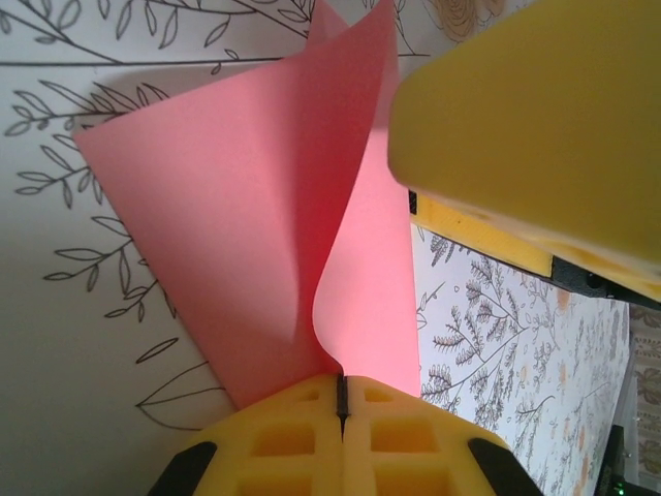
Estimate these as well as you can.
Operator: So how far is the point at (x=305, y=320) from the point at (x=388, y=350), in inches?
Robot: 1.5 in
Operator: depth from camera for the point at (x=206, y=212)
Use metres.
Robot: 0.074 m
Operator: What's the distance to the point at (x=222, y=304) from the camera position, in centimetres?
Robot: 7.7 cm
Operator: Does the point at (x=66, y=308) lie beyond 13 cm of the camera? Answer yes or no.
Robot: no
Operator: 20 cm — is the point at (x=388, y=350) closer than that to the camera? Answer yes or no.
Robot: yes
